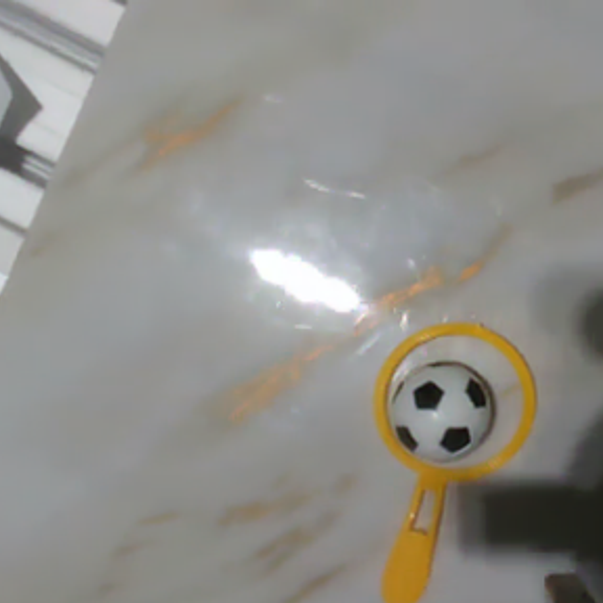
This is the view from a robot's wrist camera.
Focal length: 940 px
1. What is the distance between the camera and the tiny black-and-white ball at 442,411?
32 centimetres, roughly.
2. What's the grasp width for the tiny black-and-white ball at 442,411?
Something like 4 centimetres.
